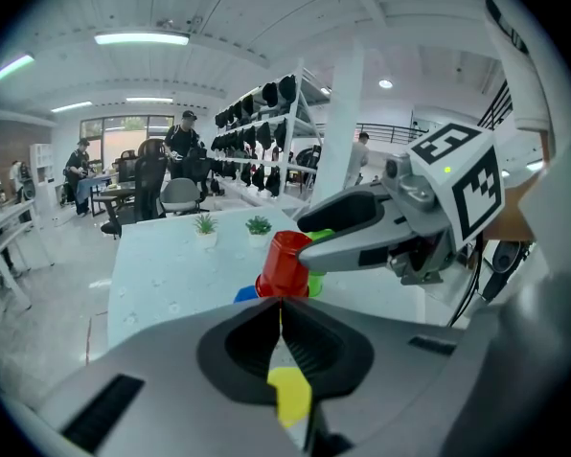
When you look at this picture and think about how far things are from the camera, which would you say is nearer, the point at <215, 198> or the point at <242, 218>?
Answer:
the point at <242, 218>
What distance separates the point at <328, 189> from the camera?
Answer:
1.44 m
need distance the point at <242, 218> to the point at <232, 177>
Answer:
1.57 m
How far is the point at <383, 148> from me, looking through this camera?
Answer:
5.00 m
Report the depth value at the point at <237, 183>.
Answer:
1.92 m
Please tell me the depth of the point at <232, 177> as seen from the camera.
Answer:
1.87 m
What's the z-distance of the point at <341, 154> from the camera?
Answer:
1.28 m
